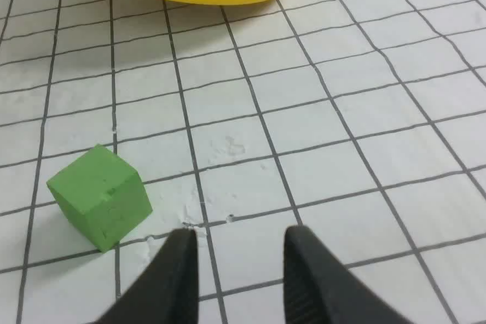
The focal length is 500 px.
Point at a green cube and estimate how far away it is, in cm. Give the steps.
Location: (97, 189)
Edges: (73, 161), (131, 229)
Size in the image = √((131 - 73)² + (229 - 161)²) = 89 px
Physical size ≈ 4.7 cm
Distance = focal length · physical size / size in the image = 500 · 4.7 / 89 = 26.4 cm
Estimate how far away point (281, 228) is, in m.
0.26
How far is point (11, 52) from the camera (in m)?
0.42
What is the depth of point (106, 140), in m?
0.32
